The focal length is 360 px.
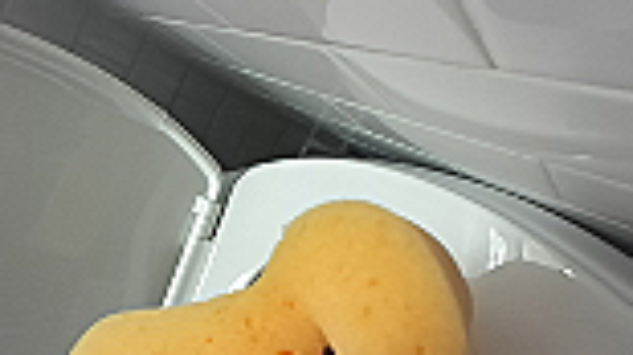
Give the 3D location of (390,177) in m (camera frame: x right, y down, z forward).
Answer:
(0.053, 0.000, 0.257)

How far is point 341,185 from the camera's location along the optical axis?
28.4 centimetres

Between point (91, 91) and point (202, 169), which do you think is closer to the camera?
point (91, 91)

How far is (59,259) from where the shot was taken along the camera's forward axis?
0.31m

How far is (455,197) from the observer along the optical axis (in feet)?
0.75

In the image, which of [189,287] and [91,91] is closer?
[91,91]

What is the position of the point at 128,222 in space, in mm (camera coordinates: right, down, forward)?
(-182, 44, 339)

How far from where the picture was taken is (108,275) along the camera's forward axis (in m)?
0.34

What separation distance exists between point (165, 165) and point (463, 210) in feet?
0.89

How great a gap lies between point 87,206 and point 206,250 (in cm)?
11.6

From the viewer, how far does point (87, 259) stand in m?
0.33

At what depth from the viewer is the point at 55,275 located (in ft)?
1.03

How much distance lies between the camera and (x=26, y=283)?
0.30m

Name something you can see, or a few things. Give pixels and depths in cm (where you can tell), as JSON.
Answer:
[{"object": "raised lid", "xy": [67, 197], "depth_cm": 30.6}, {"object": "sponge", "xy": [312, 299]}]

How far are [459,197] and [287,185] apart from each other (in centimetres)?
14.8

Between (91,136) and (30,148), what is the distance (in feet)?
0.15

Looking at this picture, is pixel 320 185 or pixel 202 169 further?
pixel 202 169

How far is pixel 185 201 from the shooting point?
1.193 feet
